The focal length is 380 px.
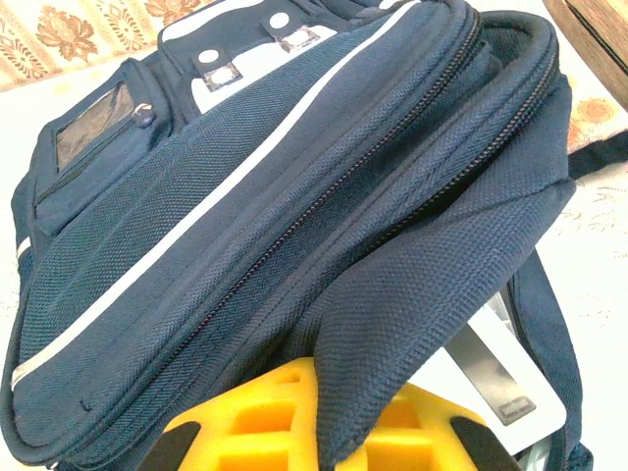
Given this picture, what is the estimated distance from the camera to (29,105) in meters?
0.452

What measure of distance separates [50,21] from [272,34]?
0.352 meters

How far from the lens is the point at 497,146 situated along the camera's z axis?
0.097 m

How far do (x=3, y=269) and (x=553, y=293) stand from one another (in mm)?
445

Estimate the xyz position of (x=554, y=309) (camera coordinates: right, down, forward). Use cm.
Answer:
(15.0, 4.6, 23.9)

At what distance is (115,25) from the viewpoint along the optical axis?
0.476 meters

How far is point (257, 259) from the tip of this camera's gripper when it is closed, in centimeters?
4.3

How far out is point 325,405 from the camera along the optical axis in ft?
0.221

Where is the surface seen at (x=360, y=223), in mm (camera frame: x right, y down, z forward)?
(12, -4, 105)

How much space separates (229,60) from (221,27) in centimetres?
4.5

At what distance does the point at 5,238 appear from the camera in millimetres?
356

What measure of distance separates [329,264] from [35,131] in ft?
1.541

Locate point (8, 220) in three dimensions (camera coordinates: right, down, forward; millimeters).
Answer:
(-300, -15, 366)

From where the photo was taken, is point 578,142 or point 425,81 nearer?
point 425,81

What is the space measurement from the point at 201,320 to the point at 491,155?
0.096 meters

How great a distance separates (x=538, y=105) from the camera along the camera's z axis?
0.097 metres

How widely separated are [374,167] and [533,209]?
0.153 ft

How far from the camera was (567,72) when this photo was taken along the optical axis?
349 mm

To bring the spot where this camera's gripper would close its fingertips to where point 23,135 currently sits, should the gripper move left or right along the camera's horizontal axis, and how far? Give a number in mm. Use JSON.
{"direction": "left", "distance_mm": 334}

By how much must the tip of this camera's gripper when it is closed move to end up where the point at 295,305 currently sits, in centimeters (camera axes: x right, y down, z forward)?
(-0.8, -1.5, 1.3)

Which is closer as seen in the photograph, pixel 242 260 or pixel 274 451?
pixel 274 451

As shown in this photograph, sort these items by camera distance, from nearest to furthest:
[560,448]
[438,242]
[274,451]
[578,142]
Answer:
[274,451] < [438,242] < [560,448] < [578,142]

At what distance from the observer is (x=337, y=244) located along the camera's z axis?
107 mm

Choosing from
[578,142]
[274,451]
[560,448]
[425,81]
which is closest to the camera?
[274,451]

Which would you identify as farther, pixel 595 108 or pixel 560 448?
pixel 595 108

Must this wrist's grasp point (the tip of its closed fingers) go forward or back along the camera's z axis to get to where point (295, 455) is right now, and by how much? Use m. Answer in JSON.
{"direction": "back", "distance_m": 0.038}

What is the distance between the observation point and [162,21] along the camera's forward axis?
0.484m
